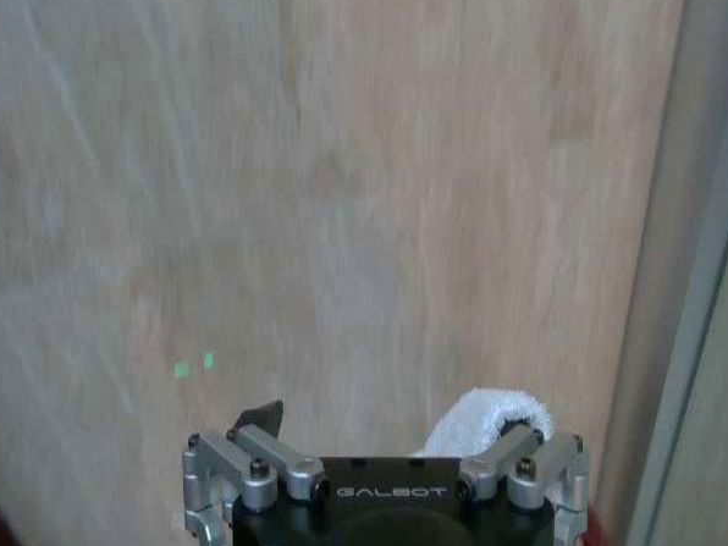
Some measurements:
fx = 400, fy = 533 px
### What depth does the camera see the surface at (596, 335) at? A rough figure will do. Answer in a sentence.
From the viewpoint of this photo, the surface at (596, 335) is 29 centimeters away.

### What depth does the camera see the surface at (382, 423) at? A rough figure will do. Answer in a sentence.
From the viewpoint of this photo, the surface at (382, 423) is 29 centimeters away.

### What depth does the camera see the surface at (97, 464) at? A rough figure will do. Answer in a sentence.
From the viewpoint of this photo, the surface at (97, 464) is 26 centimeters away.

